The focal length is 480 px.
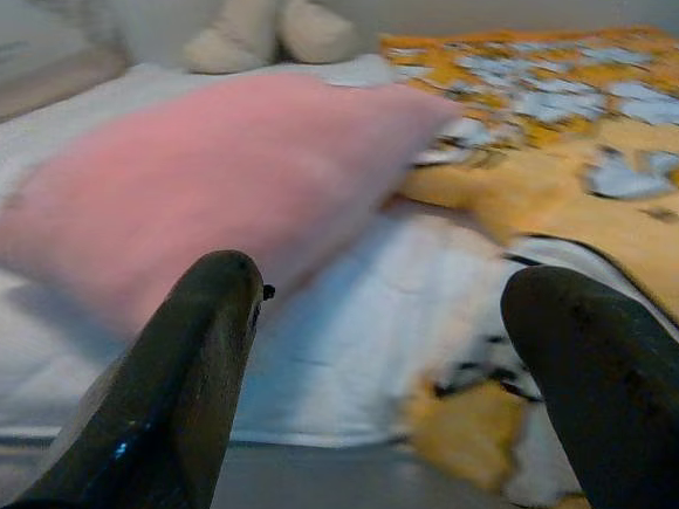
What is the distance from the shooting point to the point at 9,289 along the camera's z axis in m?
0.434

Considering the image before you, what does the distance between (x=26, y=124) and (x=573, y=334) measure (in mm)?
1140

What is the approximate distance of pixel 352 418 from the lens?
1.153 feet

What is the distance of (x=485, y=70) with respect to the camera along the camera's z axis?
0.960 m

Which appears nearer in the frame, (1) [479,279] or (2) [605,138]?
(1) [479,279]

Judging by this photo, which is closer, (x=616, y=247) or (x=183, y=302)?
(x=183, y=302)

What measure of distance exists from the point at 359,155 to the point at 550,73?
69.5 centimetres

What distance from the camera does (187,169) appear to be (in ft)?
1.053

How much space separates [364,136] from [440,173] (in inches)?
3.22

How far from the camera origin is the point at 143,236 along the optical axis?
0.924ft

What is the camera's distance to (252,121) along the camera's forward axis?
0.371 meters

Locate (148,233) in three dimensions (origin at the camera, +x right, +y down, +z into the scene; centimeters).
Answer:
(-11.3, -1.2, 28.3)

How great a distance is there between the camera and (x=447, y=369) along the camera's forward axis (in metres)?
0.336

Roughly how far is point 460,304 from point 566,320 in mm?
305

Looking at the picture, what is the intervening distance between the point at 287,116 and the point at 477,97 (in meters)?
0.514

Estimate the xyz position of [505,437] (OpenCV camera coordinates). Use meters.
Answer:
(0.116, 0.127, 0.331)

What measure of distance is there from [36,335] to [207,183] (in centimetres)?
21.6

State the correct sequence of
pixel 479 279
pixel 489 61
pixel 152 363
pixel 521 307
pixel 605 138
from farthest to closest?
pixel 489 61, pixel 605 138, pixel 479 279, pixel 521 307, pixel 152 363

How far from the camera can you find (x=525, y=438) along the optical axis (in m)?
0.330

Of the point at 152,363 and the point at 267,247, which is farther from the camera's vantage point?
the point at 267,247

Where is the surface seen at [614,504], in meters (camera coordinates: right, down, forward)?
(0.040, 0.037, 0.069)

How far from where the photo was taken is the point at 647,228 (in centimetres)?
35.4

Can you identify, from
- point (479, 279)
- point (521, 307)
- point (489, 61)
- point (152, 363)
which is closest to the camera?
point (152, 363)
